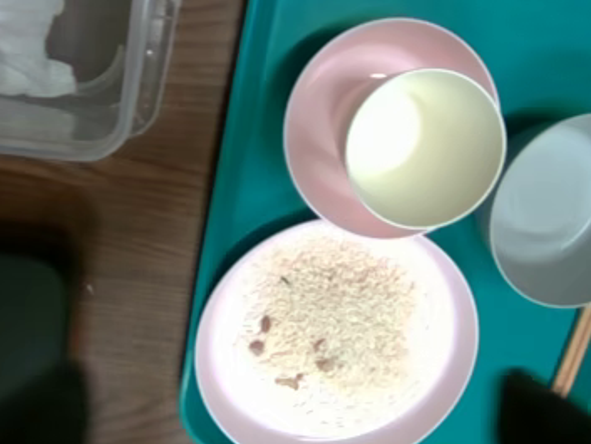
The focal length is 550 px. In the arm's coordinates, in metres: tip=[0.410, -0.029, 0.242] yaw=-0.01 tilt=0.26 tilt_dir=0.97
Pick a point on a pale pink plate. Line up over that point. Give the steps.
Pale pink plate: pixel (390, 46)
Where the gripper would land: (236, 159)
Gap right in the image ≈ 0.080 m
Gap up in the image ≈ 0.065 m
Image right, in the arm's axes = (cos(yaw), sin(yaw)) = (cos(-0.01), sin(-0.01)) = (1.000, -0.010)
Image up, in the arm's axes = (-sin(yaw), cos(yaw)) = (0.010, 1.000)
Move = gap right · image right + gap up · image up = 0.080 · (1.000, -0.010) + 0.065 · (0.010, 1.000) = (0.081, 0.064) m
Target = tip + move = (0.410, -0.029) + (0.081, 0.064) = (0.491, 0.035) m
Length of the move = √(0.081² + 0.064²) = 0.103 m
Lined up already (within 0.02 m)? 0.103 ≥ 0.02, so no
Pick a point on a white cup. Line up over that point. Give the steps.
White cup: pixel (424, 136)
Where the gripper would land: (236, 159)
Gap right in the image ≈ 0.109 m
Gap up in the image ≈ 0.015 m
Image right, in the arm's axes = (cos(yaw), sin(yaw)) = (cos(-0.01), sin(-0.01)) = (1.000, -0.010)
Image up, in the arm's axes = (-sin(yaw), cos(yaw)) = (0.010, 1.000)
Move = gap right · image right + gap up · image up = 0.109 · (1.000, -0.010) + 0.015 · (0.010, 1.000) = (0.109, 0.014) m
Target = tip + move = (0.410, -0.029) + (0.109, 0.014) = (0.519, -0.015) m
Length of the move = √(0.109² + 0.014²) = 0.110 m
Lined up already (within 0.02 m)? 0.110 ≥ 0.02, so no
